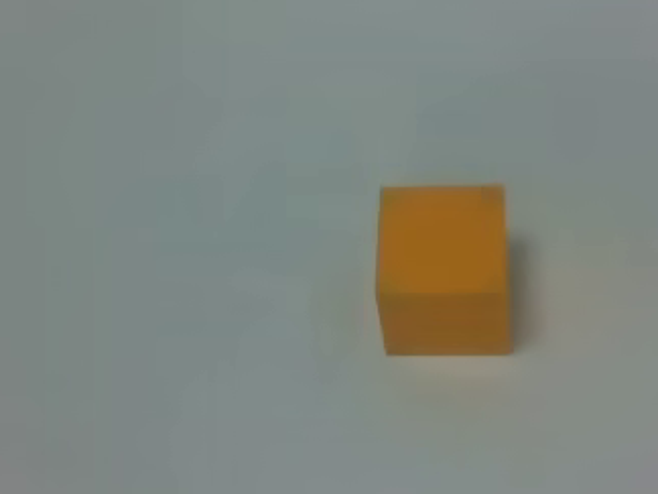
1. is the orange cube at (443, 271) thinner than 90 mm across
yes
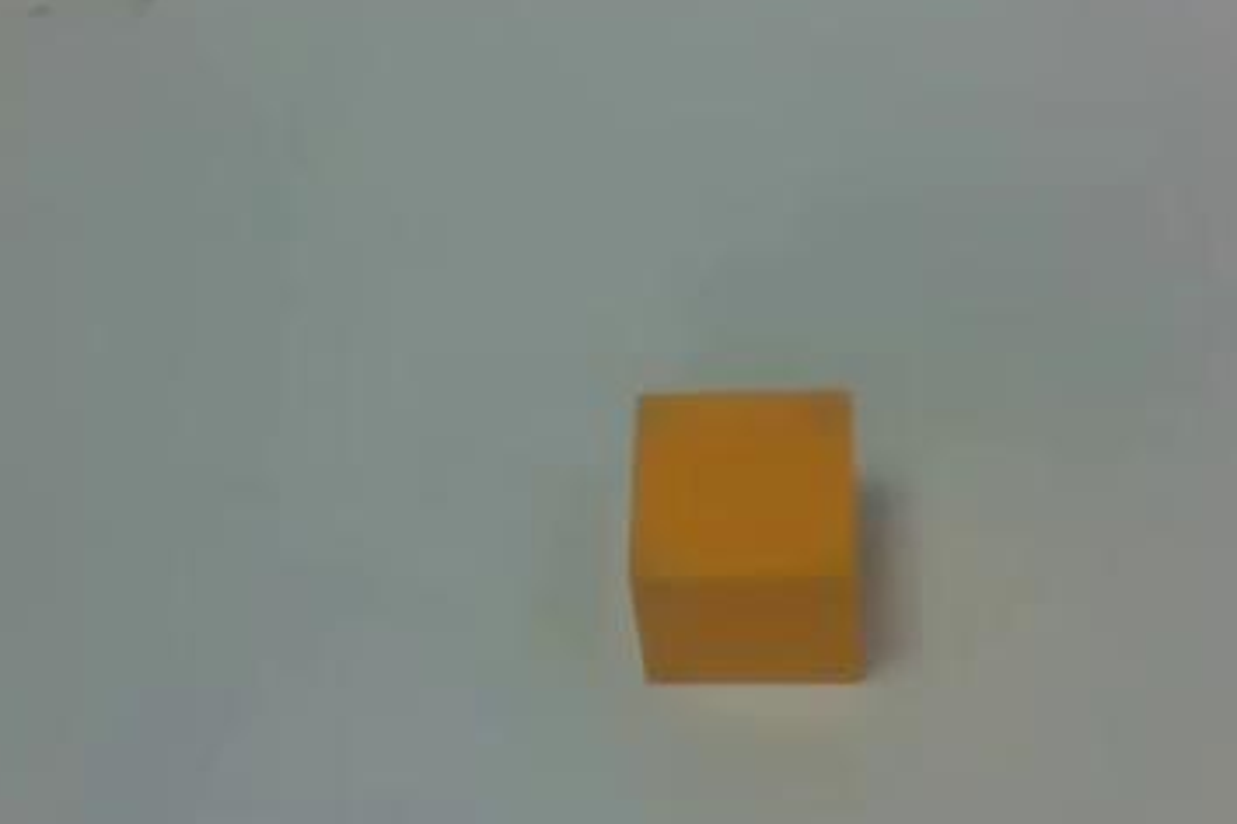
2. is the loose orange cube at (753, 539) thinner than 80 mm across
yes
